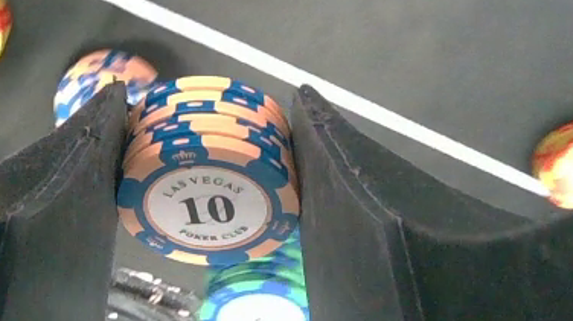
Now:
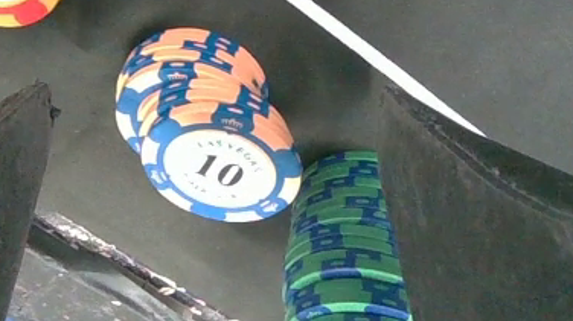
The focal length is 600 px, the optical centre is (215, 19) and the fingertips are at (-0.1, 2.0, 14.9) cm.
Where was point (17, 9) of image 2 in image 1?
out of view
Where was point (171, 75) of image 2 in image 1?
[83, 84]
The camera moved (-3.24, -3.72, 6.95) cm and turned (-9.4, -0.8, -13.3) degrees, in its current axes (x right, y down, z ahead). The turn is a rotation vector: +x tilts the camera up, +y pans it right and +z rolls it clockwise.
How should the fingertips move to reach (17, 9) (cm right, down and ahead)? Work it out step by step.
Same point in image 1: out of view, so can't triangulate
Estimated depth ≈ 14.4 cm
Right of the camera = (x - centre x) · depth / focal length = (17 - 215) · 14.4 / 600 = -4.8 cm
Down from the camera = (y - centre y) · depth / focal length = (9 - 19) · 14.4 / 600 = -0.2 cm
Offset = (right, down, depth) - fingertips = (-4.8, -0.2, 14.4) - (-0.1, 2.0, 14.9) = (-4.7, -2.2, -0.5) cm
Would the fingertips close on that exact spot? no
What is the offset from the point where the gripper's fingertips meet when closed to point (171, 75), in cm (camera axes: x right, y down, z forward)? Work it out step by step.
Same point in image 1: (83, 84)
Lens distortion: small
Corrected for the turn = (83, 84) rotated by (9.4, 0.8, 13.3) degrees = (92, -45)
Shift in y = -45 - 75 = -120 px
Pixels from centre = -45 - 19 = -64 px
Depth = (focal length · move down - pixels from centre · move ahead) / shift = (600 · (-3.72) - (-64) · 6.95) / (-120) = (-2232 - (-444.8)) / (-120) = -1787.2 / (-120) = 14.9 cm
Right of the camera = (x - centre x) · depth / focal length = (171 - 215) · 14.9 / 600 = -1.1 cm
Down from the camera = (y - centre y) · depth / focal length = (75 - 19) · 14.9 / 600 = 1.4 cm
Offset = (right, down, depth) - fingertips = (-1.1, 1.4, 14.9) - (-0.1, 2.0, 14.9) = (-1.0, -0.6, 0.0) cm
Would the fingertips close on that exact spot? yes
